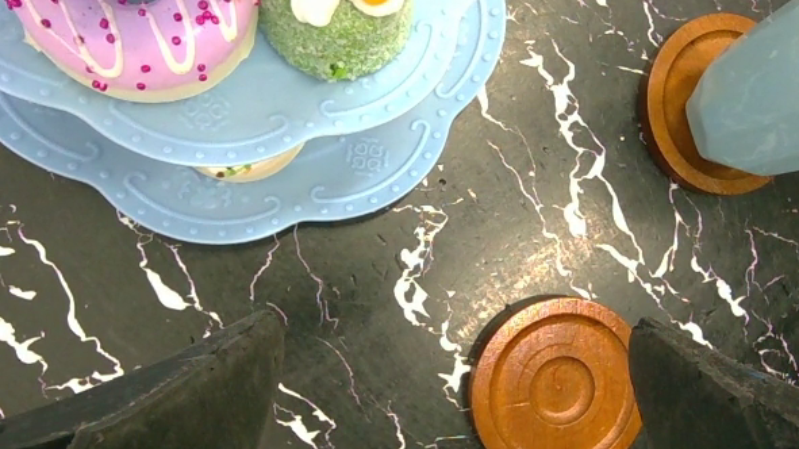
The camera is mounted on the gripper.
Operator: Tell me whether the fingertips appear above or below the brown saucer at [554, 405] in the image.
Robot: Above.
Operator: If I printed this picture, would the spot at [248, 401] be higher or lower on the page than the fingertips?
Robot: Lower.
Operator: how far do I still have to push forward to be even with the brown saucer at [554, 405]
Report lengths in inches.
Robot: 2.7in.
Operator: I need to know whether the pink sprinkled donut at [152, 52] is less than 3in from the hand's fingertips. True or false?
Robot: False.
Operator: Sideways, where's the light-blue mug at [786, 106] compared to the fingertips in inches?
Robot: Right 5.8in.
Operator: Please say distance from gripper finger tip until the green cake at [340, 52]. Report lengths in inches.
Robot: 4.1in.
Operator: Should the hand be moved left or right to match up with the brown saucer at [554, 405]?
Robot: Right.
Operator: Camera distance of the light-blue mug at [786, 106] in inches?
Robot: 10.3in.
